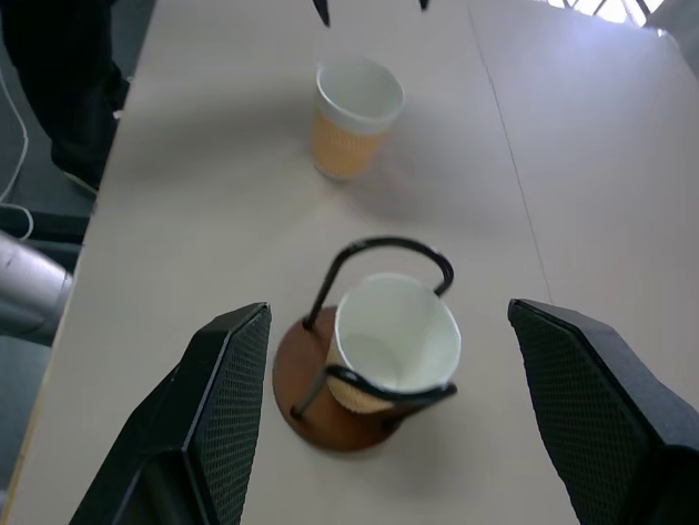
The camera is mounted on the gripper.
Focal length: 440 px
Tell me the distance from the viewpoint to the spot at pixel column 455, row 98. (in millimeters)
approximately 508 mm
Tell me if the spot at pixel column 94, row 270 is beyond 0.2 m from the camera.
yes
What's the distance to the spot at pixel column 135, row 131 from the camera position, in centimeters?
approximately 37.2 cm
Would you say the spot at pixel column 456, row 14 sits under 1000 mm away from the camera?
yes
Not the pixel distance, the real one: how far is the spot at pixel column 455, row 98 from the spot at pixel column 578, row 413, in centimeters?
approximately 49.2 cm
